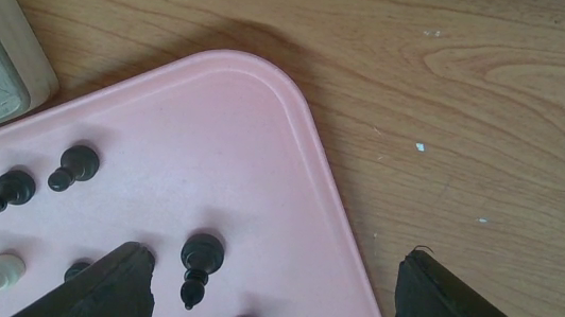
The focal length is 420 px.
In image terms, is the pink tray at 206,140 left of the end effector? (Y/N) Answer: Y
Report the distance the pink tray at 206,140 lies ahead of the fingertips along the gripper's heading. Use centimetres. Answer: 8.4
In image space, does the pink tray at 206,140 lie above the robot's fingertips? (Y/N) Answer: Y
